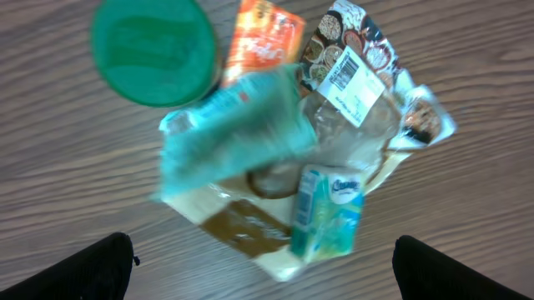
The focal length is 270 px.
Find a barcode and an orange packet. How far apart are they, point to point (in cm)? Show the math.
Barcode: at (344, 76), depth ≈ 19.5 cm
Orange packet: at (269, 28), depth ≈ 19.5 cm
Offset in the image plane ≈ 6.4 cm
Depth offset = 19.5 - 19.5 = 0.0 cm
Distance = sqrt(offset in the image plane^2 + depth offset^2) = sqrt(6.4^2 + 0.0^2) = 6.4 cm
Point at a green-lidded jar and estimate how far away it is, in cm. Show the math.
Location: (153, 34)
Edge pixels: (93, 53), (218, 53)
Apparent size = 218 - 93 = 125 px
Physical size ≈ 6.5 cm
Distance from the camera = focal length * physical size / apparent size = 270 * 6.5 / 125 = 14.0 cm
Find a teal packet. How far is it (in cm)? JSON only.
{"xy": [330, 201], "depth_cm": 19.6}
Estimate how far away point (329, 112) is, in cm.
19.9
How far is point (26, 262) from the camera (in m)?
0.247
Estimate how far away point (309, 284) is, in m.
0.279
